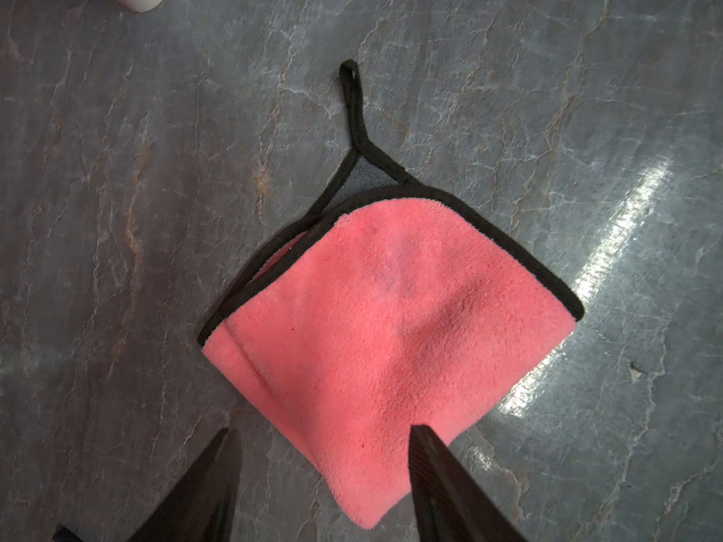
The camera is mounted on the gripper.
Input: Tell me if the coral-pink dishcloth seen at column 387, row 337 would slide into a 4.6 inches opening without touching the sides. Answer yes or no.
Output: no
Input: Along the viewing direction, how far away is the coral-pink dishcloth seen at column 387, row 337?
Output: 7.2 inches
